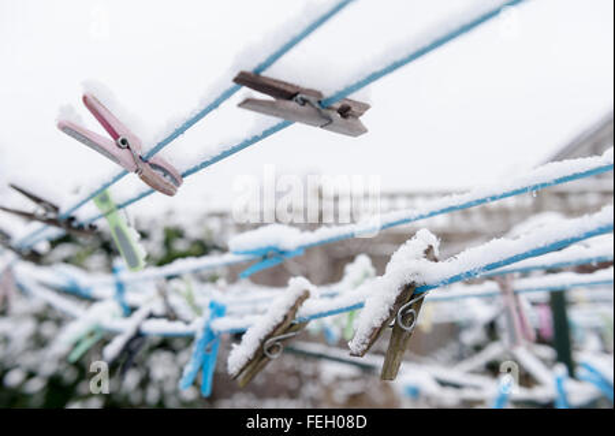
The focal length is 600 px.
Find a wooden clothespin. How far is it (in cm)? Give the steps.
Location: (399, 324)
Opposite edges: (380, 377), (432, 245)
Size in the image = √((432 − 380)² + (377 − 245)²) = 142 px
Actual size ≈ 7.1 cm
Distance from the camera = focal length × actual size / size in the image = 600 × 7.1 / 142 = 30.0 cm
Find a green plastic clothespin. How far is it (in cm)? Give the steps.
Location: (120, 233)
Opposite edges: (100, 193), (140, 268)
Size in the image = √((140 − 100)² + (268 − 193)²) = 85 px
Actual size ≈ 5.5 cm
Distance from the camera = focal length × actual size / size in the image = 600 × 5.5 / 85 = 38.8 cm
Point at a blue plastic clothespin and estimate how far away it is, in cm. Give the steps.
Location: (204, 353)
Opposite edges: (201, 394), (217, 302)
Size in the image = √((217 − 201)² + (394 − 302)²) = 93 px
Actual size ≈ 6.9 cm
Distance from the camera = focal length × actual size / size in the image = 600 × 6.9 / 93 = 44.5 cm
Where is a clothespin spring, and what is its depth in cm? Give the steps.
Location: (407, 313)
Opposite edges: (403, 328), (418, 294)
Size in the image = √((418 − 403)² + (328 − 294)²) = 37 px
Actual size ≈ 1.9 cm
Distance from the camera = focal length × actual size / size in the image = 600 × 1.9 / 37 = 30.8 cm
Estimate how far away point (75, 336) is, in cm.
58.8
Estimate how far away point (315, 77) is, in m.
0.249
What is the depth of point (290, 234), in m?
0.430
